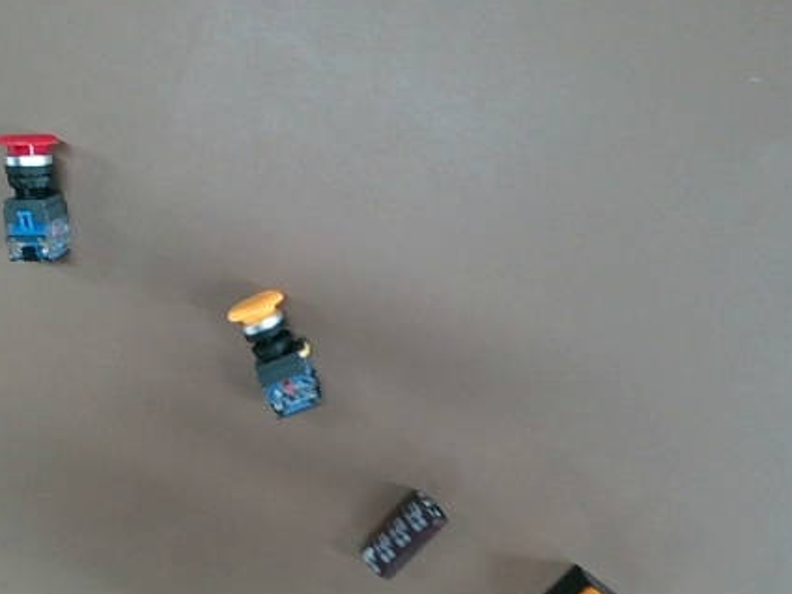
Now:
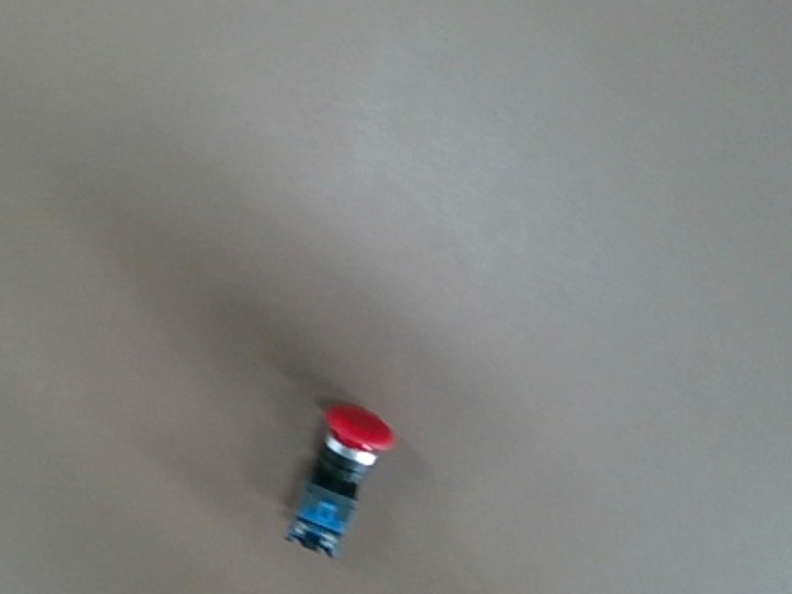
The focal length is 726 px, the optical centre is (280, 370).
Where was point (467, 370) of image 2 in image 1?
[104, 65]
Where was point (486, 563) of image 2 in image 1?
[198, 228]
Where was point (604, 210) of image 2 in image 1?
out of view
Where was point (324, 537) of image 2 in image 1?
[37, 244]
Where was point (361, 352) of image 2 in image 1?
[17, 86]
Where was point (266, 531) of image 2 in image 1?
[17, 276]
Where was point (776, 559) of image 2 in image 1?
[427, 123]
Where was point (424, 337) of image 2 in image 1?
[58, 51]
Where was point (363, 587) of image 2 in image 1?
[114, 293]
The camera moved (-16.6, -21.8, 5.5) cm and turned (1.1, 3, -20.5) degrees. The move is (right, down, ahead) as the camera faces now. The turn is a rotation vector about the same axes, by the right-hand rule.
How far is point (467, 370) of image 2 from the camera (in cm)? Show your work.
In image 1: (104, 65)
Lens distortion: small
Corrected for the turn = (104, 65) rotated by (-1.1, -3, 20.5) degrees = (182, 29)
Disparity in y = 29 - 370 = -341 px
Pixels from centre = 29 - 370 = -341 px
Depth = (focal length × move down - pixels from centre × move ahead) / disparity = (726 × (-21.8) - (-341) × 5.5) / (-341) = (-15826.8 - (-1875.5)) / (-341) = -13951.3 / (-341) = 40.9 cm
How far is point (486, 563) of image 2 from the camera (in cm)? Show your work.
In image 1: (198, 228)
Lens distortion: small
Corrected for the turn = (198, 228) rotated by (-1.1, -3, 20.5) degrees = (213, 215)
Disparity in y = 215 - 563 = -348 px
Pixels from centre = 215 - 370 = -155 px
Depth = (focal length × move down - pixels from centre × move ahead) / disparity = (726 × (-21.8) - (-155) × 5.5) / (-348) = (-15826.8 - (-852.5)) / (-348) = -14974.3 / (-348) = 43.0 cm
